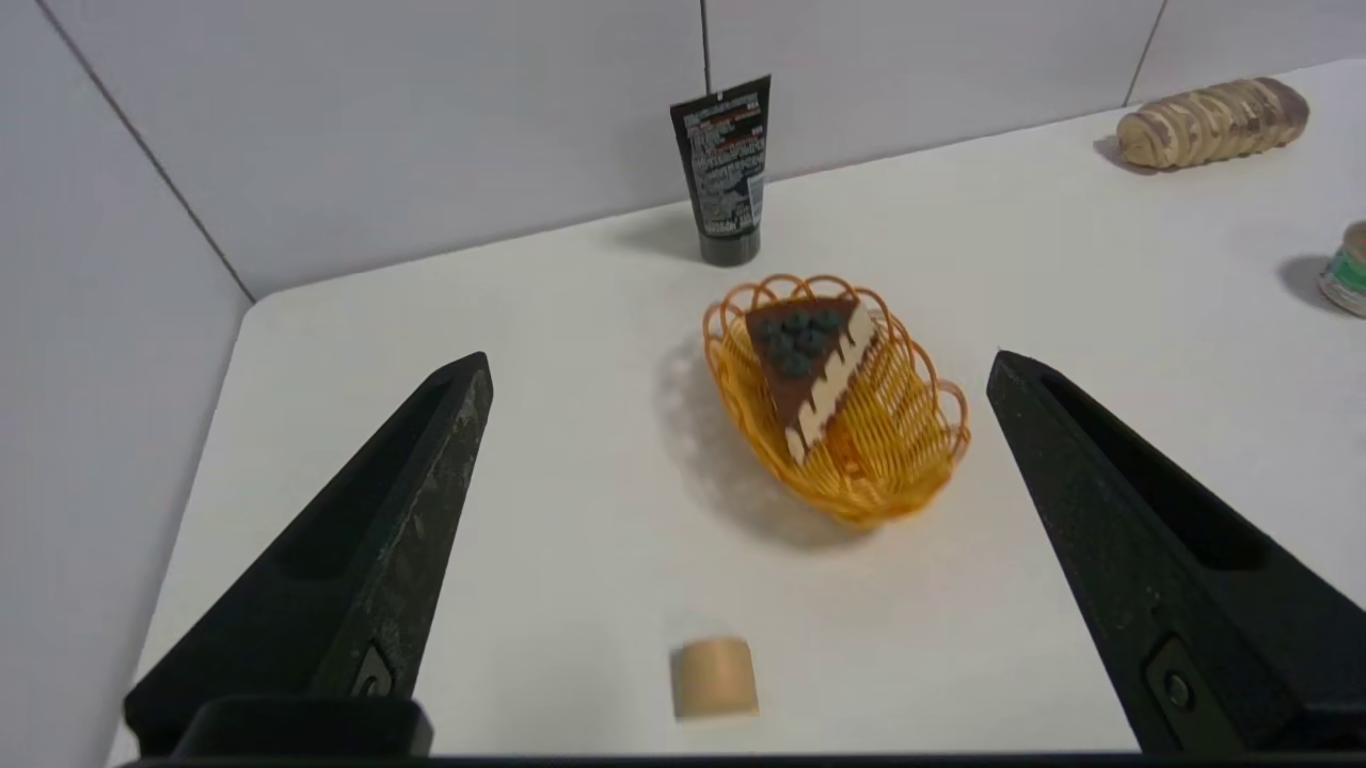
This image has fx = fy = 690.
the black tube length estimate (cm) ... 13
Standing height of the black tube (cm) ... 12
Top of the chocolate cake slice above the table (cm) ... 8
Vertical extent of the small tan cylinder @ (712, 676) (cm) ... 2
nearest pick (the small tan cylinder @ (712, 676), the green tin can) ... small tan cylinder
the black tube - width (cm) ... 6
